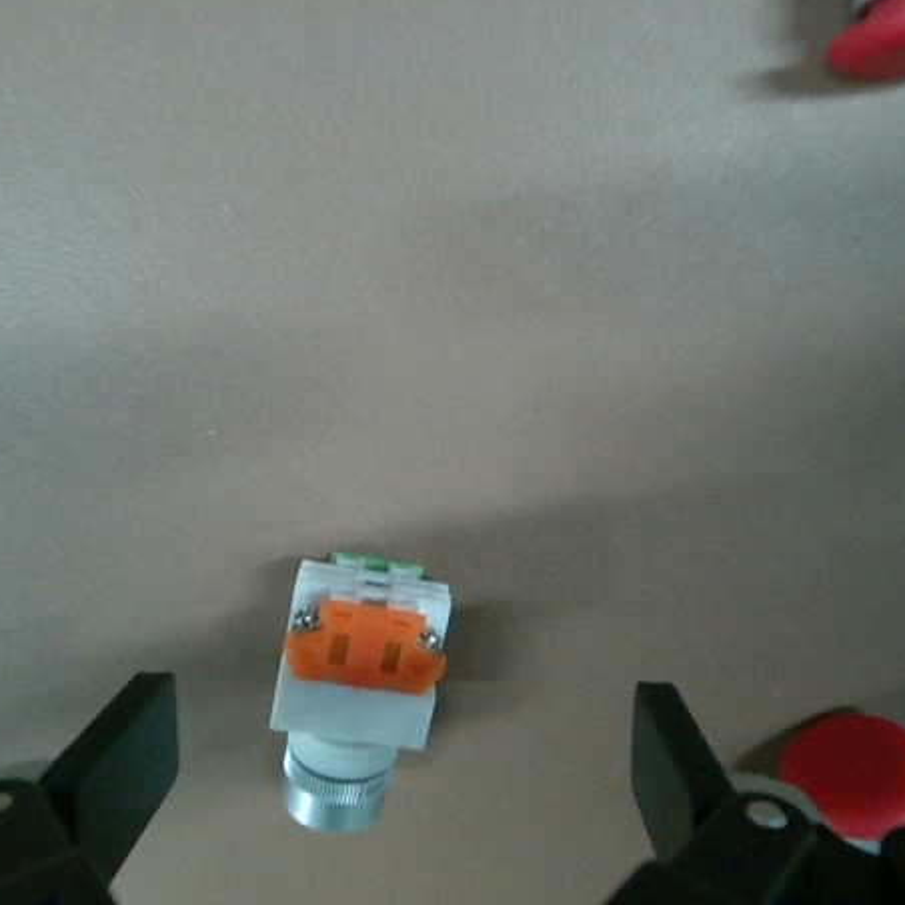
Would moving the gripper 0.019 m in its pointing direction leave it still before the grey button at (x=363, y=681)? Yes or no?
No

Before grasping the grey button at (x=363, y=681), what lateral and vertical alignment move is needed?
Shift 0.01 m to the left and 0.01 m up.

